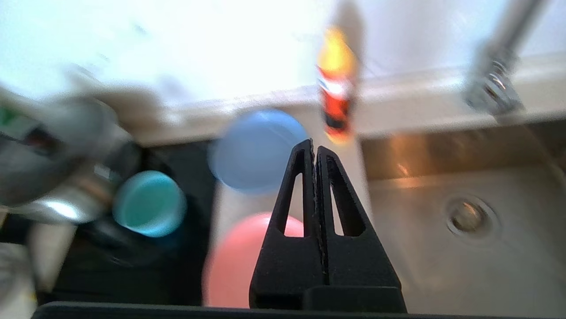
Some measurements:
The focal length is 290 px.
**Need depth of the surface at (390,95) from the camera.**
623 millimetres

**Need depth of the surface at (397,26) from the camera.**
498 millimetres

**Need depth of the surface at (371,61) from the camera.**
562 millimetres

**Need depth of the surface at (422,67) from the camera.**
576 millimetres

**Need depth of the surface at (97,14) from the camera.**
466 millimetres

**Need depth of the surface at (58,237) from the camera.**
579 millimetres

